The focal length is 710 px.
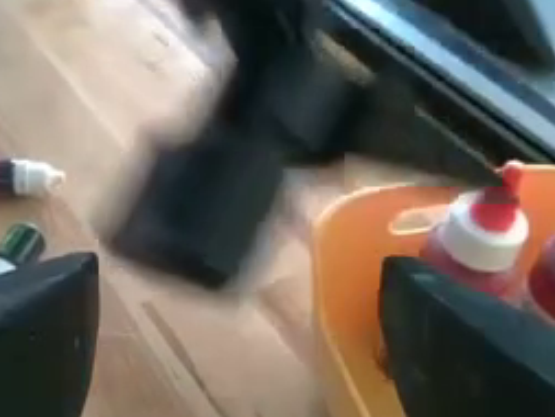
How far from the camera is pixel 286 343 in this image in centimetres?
33.2

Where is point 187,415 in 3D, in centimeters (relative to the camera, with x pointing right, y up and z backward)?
(-3.8, -8.6, -29.8)

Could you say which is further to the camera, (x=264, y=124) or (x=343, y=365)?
(x=343, y=365)

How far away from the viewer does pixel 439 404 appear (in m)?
0.091

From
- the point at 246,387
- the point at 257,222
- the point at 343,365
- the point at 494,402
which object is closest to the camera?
the point at 494,402

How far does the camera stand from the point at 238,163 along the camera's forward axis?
0.498ft

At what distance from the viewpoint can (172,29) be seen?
0.483 metres

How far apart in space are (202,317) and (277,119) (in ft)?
0.615

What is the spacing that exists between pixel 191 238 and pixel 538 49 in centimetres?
13.1

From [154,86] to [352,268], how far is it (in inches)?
7.90

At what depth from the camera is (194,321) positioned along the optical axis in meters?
0.329

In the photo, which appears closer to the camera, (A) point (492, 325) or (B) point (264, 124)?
(A) point (492, 325)

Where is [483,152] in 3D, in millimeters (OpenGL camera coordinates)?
(121, 34, -445)

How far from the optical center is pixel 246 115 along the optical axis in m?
0.165

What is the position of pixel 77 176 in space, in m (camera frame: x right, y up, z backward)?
(-0.109, 0.017, -0.376)

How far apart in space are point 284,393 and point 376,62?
25.4 centimetres

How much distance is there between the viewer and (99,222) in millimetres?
357

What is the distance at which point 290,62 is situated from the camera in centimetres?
16.9

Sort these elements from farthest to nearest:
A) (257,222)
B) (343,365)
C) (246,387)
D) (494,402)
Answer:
(246,387) → (343,365) → (257,222) → (494,402)

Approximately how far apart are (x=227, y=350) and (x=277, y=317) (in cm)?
3.1

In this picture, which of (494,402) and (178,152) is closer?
(494,402)

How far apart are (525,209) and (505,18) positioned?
0.128 meters

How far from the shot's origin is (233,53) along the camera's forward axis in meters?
0.180
